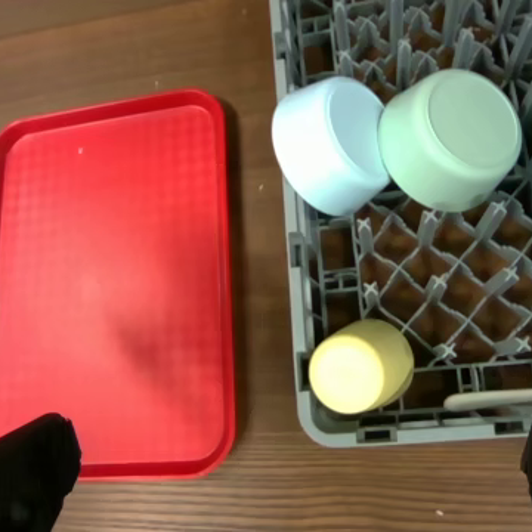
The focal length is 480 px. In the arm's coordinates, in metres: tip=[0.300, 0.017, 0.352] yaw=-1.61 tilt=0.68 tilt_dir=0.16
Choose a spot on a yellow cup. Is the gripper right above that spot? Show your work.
Yellow cup: at (364, 361)
Spot straight below the gripper: (356, 397)
Gap right in the picture ≈ 0.006 m
Gap up in the picture ≈ 0.025 m
Picture right, in the arm's axes = (cos(yaw), sin(yaw)) = (cos(-1.61), sin(-1.61)) = (-0.039, -0.999)
Picture up, in the arm's axes = (-sin(yaw), cos(yaw)) = (0.999, -0.039)
Move = gap right · picture right + gap up · picture up = 0.006 · (-0.039, -0.999) + 0.025 · (0.999, -0.039) = (0.025, -0.007) m
Target = tip + move = (0.300, 0.017) + (0.025, -0.007) = (0.325, 0.010) m
Distance to move = √(0.025² + (-0.007)²) = 0.026 m
Lined up (within 0.02 m)? 0.026 ≥ 0.02, so no
